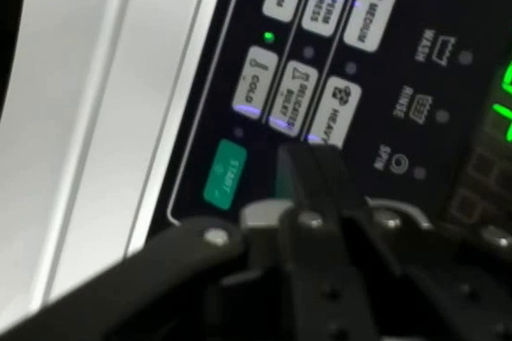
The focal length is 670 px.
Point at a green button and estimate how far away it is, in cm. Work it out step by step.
Position in the image: (230, 152)
Edge pixels: (215, 206), (234, 143)
Apparent span = √((234 - 215)² + (206 - 143)²) = 66 px
Actual span ≈ 2.4 cm
Depth = focal length · actual span / apparent span = 670 · 2.4 / 66 = 24.4 cm
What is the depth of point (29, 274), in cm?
30.8
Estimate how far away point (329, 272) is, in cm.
10.3
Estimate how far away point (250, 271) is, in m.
0.123
